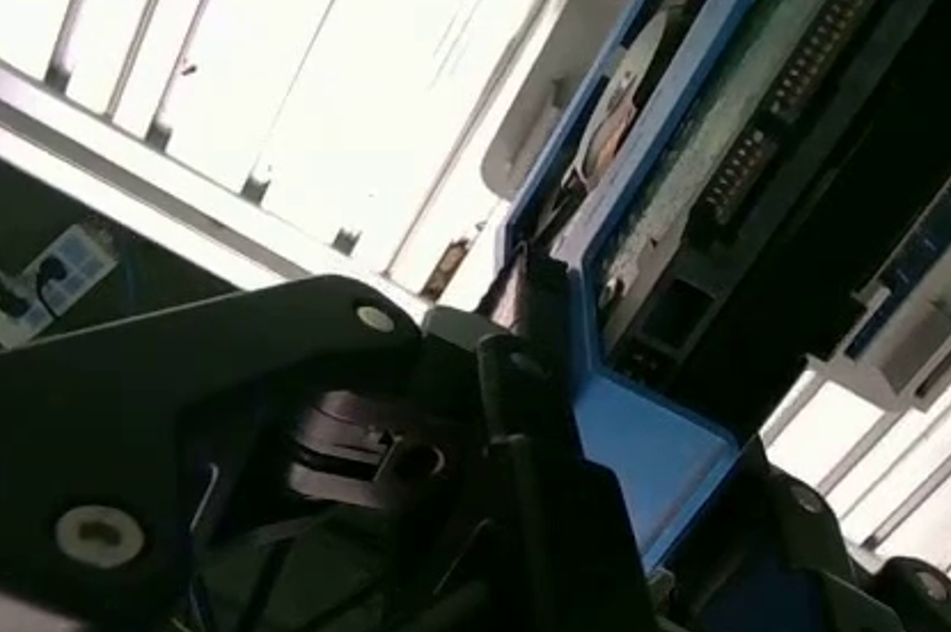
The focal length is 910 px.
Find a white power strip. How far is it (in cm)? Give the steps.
Position in the image: (74, 248)
Edges: (28, 267), (66, 309)
Apparent span = sqrt((66 - 28)^2 + (309 - 267)^2) = 57 px
True span ≈ 7.4 cm
Distance = focal length * true span / apparent span = 910 * 7.4 / 57 = 118.1 cm
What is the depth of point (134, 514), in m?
0.07
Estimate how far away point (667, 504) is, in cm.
13.2
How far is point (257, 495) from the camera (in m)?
0.10
